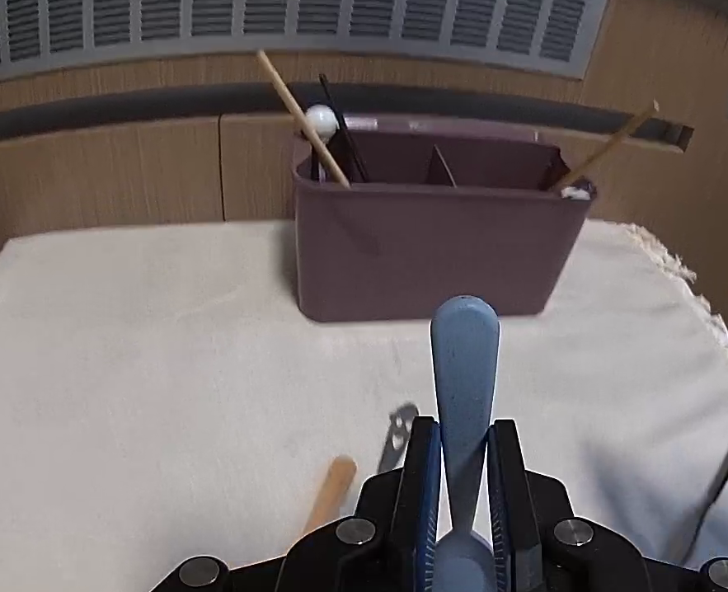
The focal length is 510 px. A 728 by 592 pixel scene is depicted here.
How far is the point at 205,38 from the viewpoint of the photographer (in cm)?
30.8

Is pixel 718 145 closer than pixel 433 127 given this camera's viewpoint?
No

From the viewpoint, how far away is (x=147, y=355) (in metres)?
0.30

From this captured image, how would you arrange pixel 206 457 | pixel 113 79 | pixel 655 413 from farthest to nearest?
pixel 113 79
pixel 655 413
pixel 206 457

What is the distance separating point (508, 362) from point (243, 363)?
0.17 m

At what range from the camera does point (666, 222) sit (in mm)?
484

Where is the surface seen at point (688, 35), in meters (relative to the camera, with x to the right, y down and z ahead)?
(0.276, -0.238, 0.340)

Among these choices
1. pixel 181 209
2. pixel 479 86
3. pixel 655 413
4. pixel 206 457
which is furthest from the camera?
pixel 181 209

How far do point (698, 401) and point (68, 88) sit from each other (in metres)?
0.51

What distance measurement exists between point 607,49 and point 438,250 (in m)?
0.24

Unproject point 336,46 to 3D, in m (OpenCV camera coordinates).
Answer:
(-0.025, -0.175, 0.329)

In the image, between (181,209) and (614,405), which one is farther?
(181,209)

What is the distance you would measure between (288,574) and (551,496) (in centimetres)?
4.9

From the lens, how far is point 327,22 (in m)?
0.32

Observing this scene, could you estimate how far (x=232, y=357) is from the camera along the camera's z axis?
30.4cm

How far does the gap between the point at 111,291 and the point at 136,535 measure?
0.598 feet

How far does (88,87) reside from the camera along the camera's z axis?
0.31 meters

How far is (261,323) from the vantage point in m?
0.33

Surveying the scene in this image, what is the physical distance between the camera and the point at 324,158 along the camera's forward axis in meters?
0.30

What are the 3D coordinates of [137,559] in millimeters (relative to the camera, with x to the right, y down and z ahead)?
(-115, 123, 203)

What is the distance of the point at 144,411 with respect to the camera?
267mm

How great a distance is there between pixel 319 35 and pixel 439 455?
309 millimetres

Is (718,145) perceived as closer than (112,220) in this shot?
No
